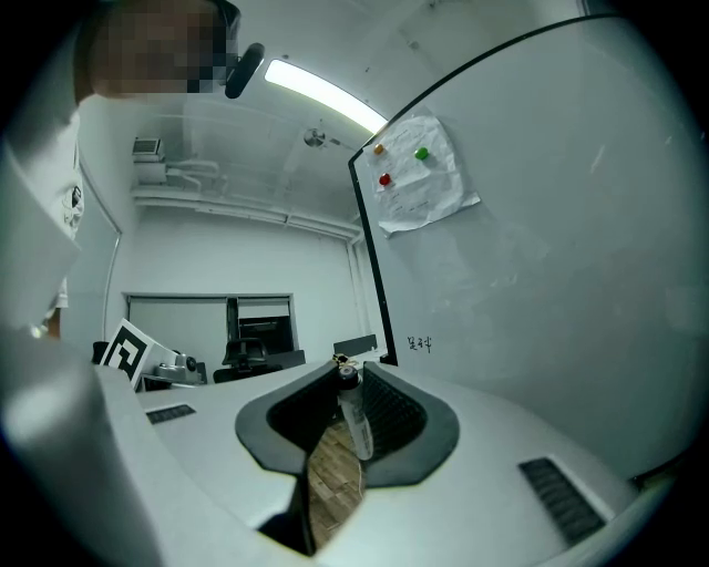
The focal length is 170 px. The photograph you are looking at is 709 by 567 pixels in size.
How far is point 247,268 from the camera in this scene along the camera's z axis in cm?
203.0

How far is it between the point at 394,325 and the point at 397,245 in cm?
16.7

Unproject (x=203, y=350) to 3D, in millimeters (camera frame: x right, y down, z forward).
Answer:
(-1742, 821, 1475)

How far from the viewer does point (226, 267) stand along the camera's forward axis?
1.87 metres

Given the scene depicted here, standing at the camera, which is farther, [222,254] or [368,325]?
[368,325]

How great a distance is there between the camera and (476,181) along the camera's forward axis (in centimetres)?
21.7

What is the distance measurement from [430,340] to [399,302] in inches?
3.74

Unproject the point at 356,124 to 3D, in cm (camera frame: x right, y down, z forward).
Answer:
(4.1, -206.8, 175.0)

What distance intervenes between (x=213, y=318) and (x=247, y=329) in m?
0.45

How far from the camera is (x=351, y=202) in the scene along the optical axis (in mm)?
3150

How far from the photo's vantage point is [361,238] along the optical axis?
2998 millimetres

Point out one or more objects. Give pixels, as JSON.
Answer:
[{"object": "marker", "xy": [355, 420]}]

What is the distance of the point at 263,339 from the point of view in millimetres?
2002

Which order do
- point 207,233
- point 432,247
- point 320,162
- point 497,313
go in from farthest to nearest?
point 320,162
point 207,233
point 432,247
point 497,313

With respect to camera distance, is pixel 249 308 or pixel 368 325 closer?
pixel 249 308

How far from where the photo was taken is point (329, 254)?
287.9 centimetres

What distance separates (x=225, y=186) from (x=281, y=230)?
40.93 inches

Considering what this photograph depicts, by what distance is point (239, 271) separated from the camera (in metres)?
1.96
